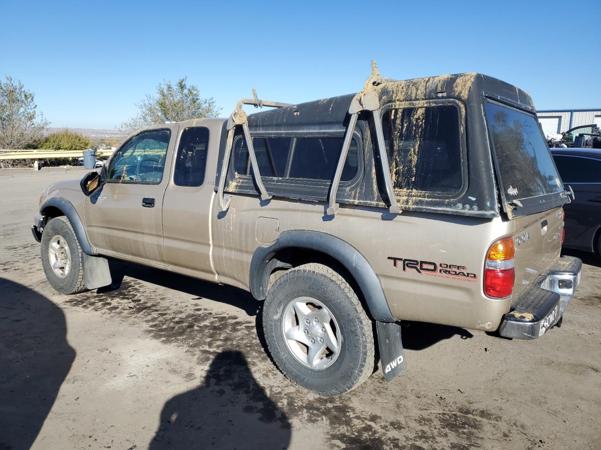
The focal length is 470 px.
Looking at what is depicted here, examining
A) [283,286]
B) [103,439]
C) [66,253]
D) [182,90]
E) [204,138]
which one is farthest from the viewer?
[182,90]

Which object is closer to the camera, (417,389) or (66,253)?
(417,389)

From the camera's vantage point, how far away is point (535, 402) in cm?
328

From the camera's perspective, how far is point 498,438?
2875mm

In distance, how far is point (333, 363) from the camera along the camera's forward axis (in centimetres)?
325

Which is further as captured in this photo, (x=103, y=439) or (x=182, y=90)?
(x=182, y=90)

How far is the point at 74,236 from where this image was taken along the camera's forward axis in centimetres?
533

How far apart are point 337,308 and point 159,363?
1689 mm

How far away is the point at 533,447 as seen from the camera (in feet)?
9.15

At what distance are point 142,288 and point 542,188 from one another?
4.65m

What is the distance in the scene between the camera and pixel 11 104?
2861 cm

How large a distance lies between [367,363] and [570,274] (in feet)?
5.37

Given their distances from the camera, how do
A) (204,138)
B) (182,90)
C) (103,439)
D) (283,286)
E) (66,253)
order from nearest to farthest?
(103,439)
(283,286)
(204,138)
(66,253)
(182,90)

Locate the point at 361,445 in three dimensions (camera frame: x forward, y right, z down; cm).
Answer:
(282, 37, 133)

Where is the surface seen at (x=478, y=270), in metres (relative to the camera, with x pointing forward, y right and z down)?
(2.61, 0.99, 0.25)

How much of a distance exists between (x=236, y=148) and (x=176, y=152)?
31.5 inches

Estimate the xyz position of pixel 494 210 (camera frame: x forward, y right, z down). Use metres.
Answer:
(2.57, 1.07, -0.08)

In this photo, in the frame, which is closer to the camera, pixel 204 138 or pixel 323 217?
pixel 323 217

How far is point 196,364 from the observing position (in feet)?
12.6

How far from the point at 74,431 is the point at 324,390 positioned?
1.65m

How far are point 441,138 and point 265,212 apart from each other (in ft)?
4.80

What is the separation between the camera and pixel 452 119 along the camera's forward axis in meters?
2.76

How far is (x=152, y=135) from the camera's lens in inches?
189
